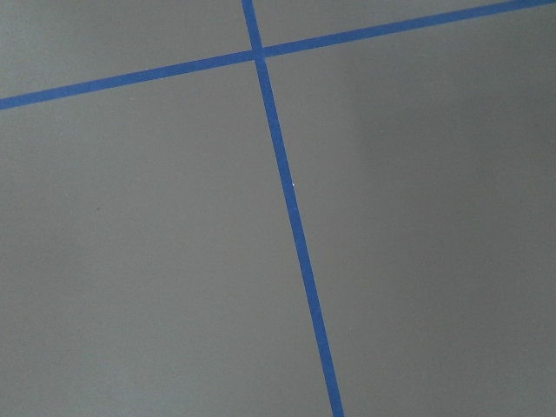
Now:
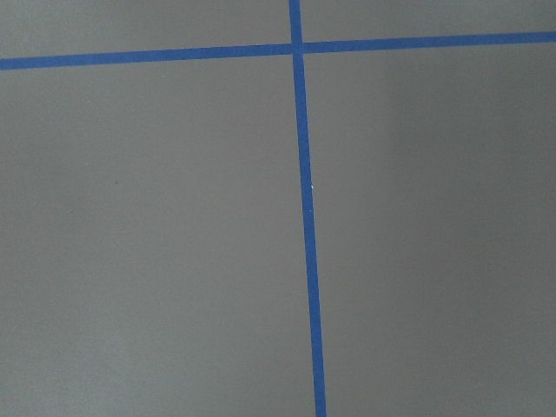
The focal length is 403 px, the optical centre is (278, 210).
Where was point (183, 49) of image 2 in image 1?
[148, 70]
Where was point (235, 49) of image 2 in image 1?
[198, 62]
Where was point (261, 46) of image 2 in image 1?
[223, 56]
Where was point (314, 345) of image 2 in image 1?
[320, 343]
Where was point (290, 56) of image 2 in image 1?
[252, 61]
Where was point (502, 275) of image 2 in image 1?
[496, 244]
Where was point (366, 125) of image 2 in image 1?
[336, 117]
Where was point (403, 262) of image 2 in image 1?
[395, 246]
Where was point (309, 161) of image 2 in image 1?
[286, 159]
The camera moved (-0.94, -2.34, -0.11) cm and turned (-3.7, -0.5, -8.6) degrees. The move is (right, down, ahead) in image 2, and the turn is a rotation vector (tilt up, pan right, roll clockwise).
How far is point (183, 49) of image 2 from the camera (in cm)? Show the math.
Same point in image 1: (148, 70)
Lens distortion: small
With the camera's turn undone = (148, 70) rotated by (3.7, 0.5, 8.6) degrees = (173, 22)
Disparity in y = 22 − 49 = -27 px
Pixels from centre = 22 − 210 = -188 px
Depth = (focal length × move down − pixels from centre × move ahead) ÷ disparity = (403 × (-2.34) − (-188) × (-0.11)) ÷ (-27) = (-943.02 − 20.68) ÷ (-27) = -963.7 ÷ (-27) = 35.7 cm
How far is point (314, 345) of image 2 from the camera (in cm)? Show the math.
Same point in image 1: (320, 343)
Lens distortion: small
With the camera's turn undone = (320, 343) rotated by (3.7, 0.5, 8.6) degrees = (305, 320)
Disparity in y = 320 − 345 = -25 px
Pixels from centre = 320 − 210 = 110 px
Depth = (focal length × move down − pixels from centre × move ahead) ÷ disparity = (403 × (-2.34) − 110 × (-0.11)) ÷ (-25) = (-943.02 − (-12.1)) ÷ (-25) = -930.92 ÷ (-25) = 37.2 cm
